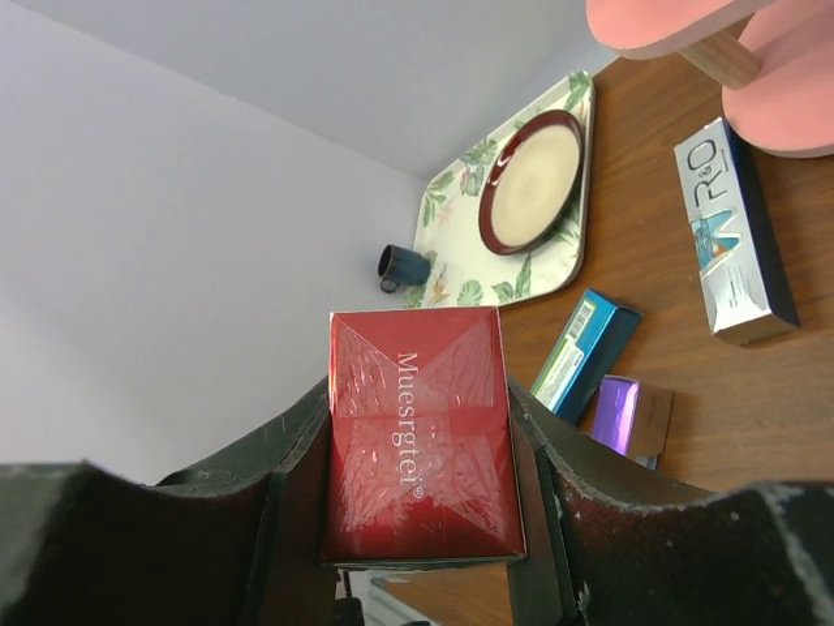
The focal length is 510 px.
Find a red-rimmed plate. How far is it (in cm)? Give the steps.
Position in the image: (551, 118)
Endpoints: (496, 253), (566, 112)
Span in the image = √((566 - 496)² + (253 - 112)²) = 157 px
Real span ≈ 20.1 cm
Distance = focal length · real span / span in the image = 510 · 20.1 / 157 = 65.3 cm
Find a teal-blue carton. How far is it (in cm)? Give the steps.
Position in the image: (601, 326)
Endpoints: (558, 340), (609, 370)
Span in the image = √((609 - 558)² + (370 - 340)²) = 59 px
Real span ≈ 5.8 cm
Distance = focal length · real span / span in the image = 510 · 5.8 / 59 = 50.1 cm
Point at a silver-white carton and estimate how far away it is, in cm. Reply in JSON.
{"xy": [748, 300], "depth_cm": 36.9}
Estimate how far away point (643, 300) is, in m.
0.504
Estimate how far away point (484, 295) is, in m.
0.750
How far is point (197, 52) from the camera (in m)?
0.778
